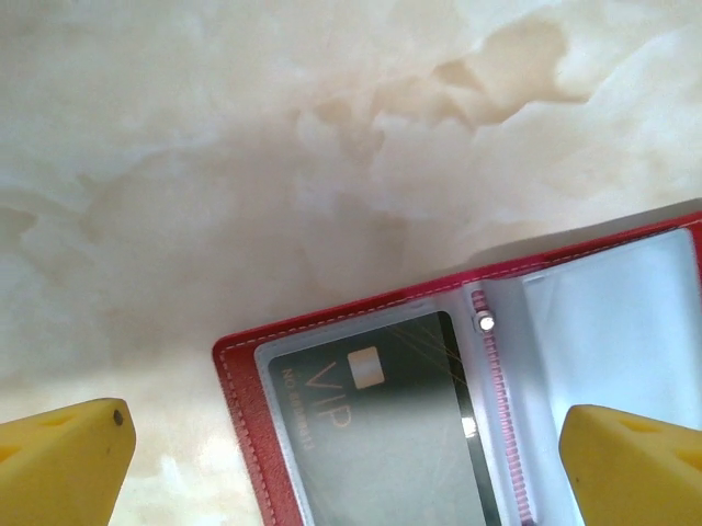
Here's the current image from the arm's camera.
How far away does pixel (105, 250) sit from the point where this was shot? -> It's 12.4 cm away.
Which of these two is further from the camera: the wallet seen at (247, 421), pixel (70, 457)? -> The wallet seen at (247, 421) is the farther one.
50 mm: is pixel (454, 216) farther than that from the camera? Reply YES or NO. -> YES
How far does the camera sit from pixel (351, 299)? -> I'd say 13.0 cm.
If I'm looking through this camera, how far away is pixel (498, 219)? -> It's about 12.9 cm away.
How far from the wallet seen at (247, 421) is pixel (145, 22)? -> I get 11.8 cm.
